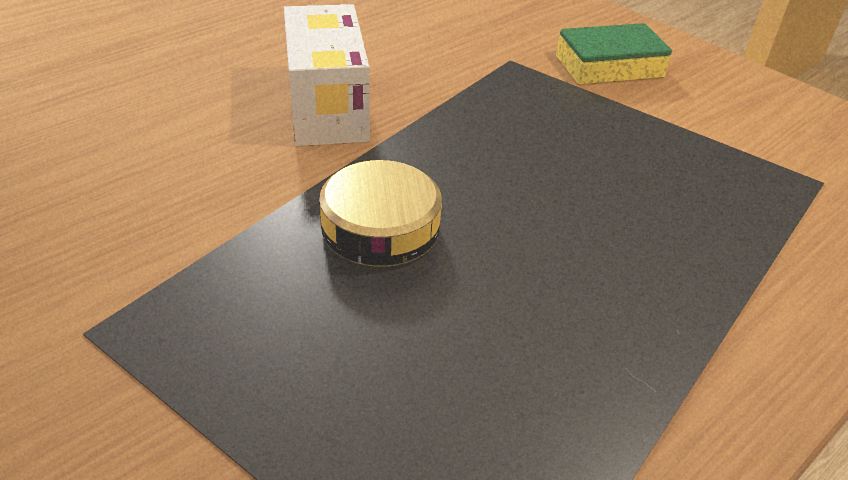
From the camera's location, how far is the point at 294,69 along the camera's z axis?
0.58m

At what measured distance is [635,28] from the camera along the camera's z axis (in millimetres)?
751

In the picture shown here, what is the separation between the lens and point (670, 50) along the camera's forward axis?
0.72 m

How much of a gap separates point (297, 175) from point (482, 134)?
164 mm

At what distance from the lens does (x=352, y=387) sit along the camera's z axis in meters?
0.44

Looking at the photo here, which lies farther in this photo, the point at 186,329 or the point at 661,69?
the point at 661,69

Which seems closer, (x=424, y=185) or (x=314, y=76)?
(x=424, y=185)

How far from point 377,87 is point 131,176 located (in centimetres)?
23.8

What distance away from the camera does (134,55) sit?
72.7cm

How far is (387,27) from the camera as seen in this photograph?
0.80 m

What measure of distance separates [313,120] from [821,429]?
418 mm

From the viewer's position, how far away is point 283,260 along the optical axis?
0.52m

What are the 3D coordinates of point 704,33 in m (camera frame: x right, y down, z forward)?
(0.918, -0.676, 2.454)

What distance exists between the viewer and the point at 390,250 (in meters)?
0.50

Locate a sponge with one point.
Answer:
[613,53]

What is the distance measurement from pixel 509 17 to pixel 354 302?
46.6 centimetres

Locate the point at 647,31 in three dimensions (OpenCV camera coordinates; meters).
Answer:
(0.223, -0.208, 0.748)
